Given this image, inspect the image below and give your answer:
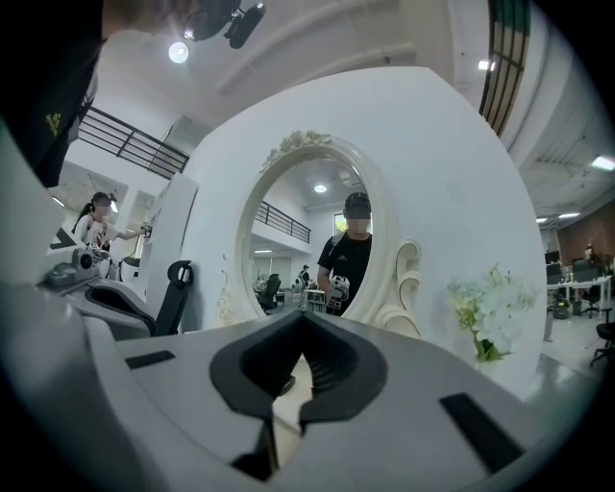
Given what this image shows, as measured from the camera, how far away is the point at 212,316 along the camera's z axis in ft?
1.865

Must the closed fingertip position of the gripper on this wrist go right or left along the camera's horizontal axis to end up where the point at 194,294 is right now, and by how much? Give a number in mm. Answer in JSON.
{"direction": "left", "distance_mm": 676}

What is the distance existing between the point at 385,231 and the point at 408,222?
2.26 inches

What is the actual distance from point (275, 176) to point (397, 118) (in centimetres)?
47.6

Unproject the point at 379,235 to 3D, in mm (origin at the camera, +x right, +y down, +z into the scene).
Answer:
(147, -13, 276)

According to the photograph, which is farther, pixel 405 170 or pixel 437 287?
pixel 405 170

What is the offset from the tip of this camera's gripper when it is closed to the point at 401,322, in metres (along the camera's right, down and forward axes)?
(0.178, 0.092, 0.110)

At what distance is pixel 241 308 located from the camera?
427mm

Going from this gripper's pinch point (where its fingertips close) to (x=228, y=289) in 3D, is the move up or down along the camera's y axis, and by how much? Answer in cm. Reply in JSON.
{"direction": "down", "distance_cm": 12.1}

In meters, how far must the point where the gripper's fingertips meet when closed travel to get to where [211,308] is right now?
0.703

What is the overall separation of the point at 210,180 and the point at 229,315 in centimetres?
107.7

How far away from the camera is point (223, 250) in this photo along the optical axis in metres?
0.610

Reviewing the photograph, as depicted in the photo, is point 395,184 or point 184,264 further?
point 184,264

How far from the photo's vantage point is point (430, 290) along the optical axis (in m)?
0.214

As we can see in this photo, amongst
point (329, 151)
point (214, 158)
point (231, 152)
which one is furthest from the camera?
point (214, 158)

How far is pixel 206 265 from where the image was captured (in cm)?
69.5

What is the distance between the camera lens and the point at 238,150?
0.839m

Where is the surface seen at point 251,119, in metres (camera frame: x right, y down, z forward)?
(-0.454, -1.014, 0.944)

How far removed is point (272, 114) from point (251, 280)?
984mm

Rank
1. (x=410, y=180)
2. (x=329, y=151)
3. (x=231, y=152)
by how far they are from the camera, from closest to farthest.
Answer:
1. (x=410, y=180)
2. (x=329, y=151)
3. (x=231, y=152)

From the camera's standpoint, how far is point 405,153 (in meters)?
0.296

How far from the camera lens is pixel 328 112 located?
0.477m

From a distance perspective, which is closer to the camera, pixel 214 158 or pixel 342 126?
pixel 342 126

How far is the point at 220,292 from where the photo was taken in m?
0.557

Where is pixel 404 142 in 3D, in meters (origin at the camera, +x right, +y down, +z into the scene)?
(0.264, -0.270, 0.303)

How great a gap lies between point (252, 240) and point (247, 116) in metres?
1.321

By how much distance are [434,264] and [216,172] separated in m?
1.354
